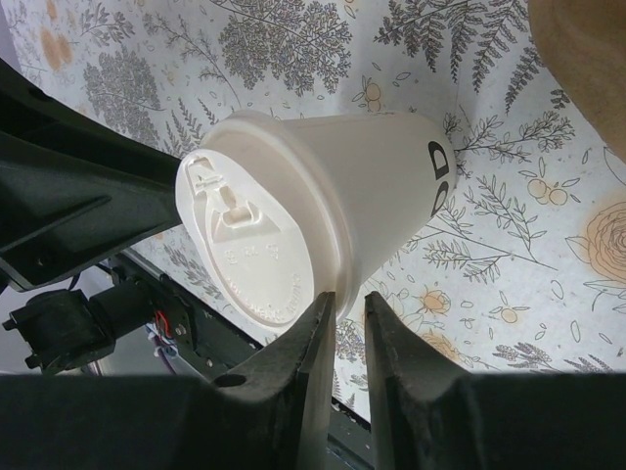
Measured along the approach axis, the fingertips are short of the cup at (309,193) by 2.3 cm.
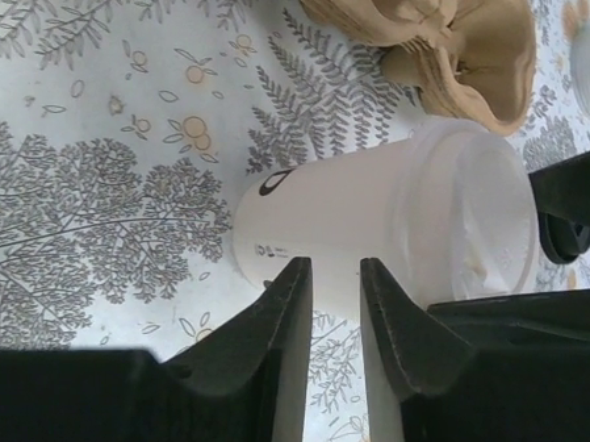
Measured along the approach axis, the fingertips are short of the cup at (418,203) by 3.3 cm.
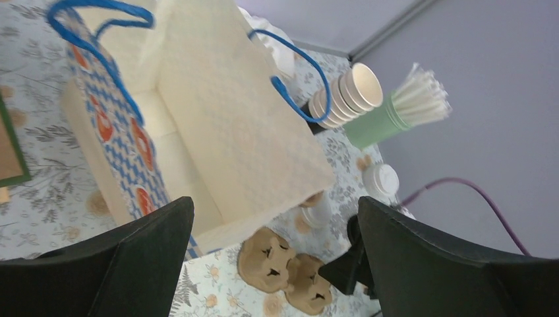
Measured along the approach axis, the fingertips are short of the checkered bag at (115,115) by 11.6 cm.
